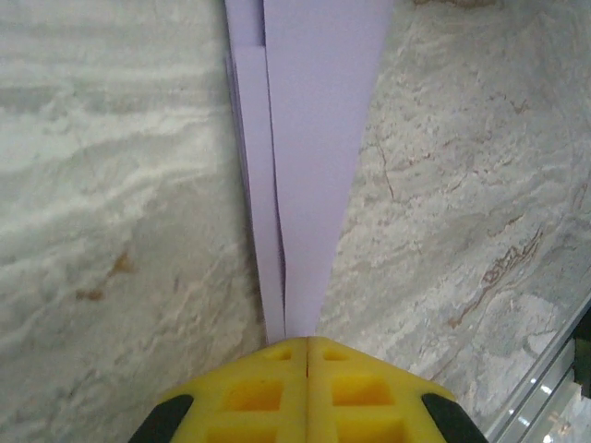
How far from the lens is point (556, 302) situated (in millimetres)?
207

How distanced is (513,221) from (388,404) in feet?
0.414

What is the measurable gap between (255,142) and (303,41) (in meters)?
0.026

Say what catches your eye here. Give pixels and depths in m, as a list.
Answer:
- lilac paper [319,138]: 0.088 m
- marbled table [111,185]: 0.066 m

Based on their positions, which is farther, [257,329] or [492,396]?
[492,396]

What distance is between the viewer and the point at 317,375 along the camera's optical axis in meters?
0.070

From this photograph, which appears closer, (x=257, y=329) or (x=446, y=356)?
(x=257, y=329)

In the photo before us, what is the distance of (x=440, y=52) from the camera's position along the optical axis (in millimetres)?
110

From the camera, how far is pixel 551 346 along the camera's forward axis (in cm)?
21.8

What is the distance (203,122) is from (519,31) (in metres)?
0.127

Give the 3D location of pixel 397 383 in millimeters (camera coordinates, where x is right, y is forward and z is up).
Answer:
(18, 67, -30)

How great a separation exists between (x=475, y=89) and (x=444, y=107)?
0.018 metres

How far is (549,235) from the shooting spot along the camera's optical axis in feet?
0.602

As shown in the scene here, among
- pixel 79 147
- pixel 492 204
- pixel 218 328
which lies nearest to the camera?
pixel 79 147

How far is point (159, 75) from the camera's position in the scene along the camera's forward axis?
6.7 centimetres

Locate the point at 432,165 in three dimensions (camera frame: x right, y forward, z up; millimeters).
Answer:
(43, 118, 18)

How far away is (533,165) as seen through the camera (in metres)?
0.158

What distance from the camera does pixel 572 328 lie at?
0.767ft
